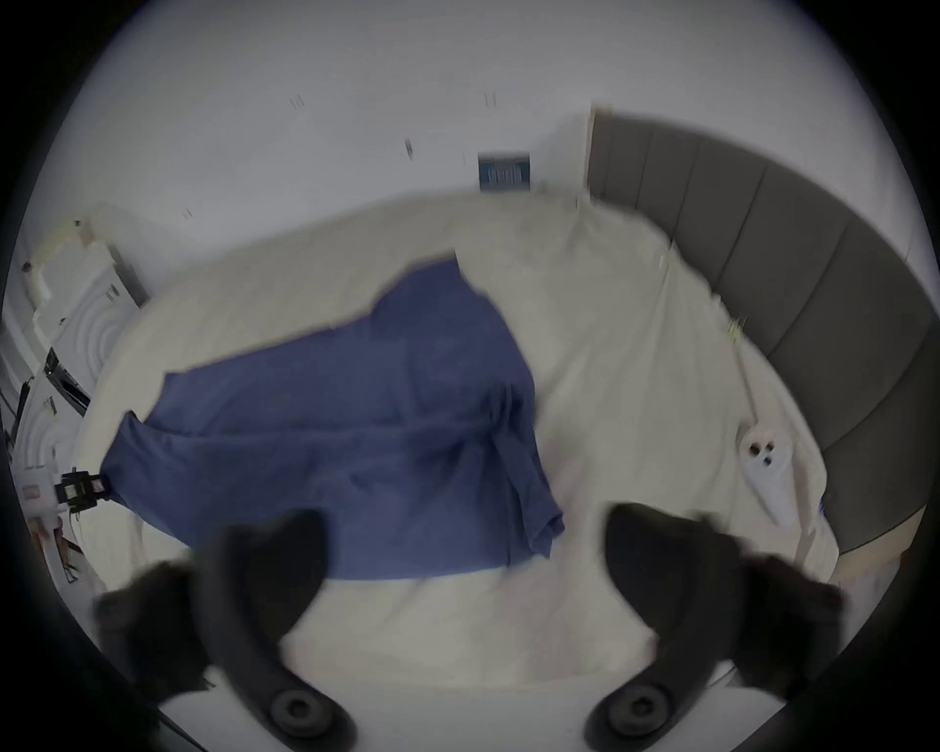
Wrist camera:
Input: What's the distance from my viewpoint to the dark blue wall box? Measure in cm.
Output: I'd estimate 77.2 cm.
